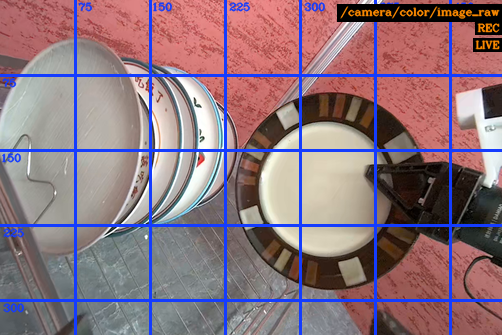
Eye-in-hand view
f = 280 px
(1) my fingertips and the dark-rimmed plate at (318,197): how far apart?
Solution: 0.287 m
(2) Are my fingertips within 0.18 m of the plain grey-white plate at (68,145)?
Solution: no
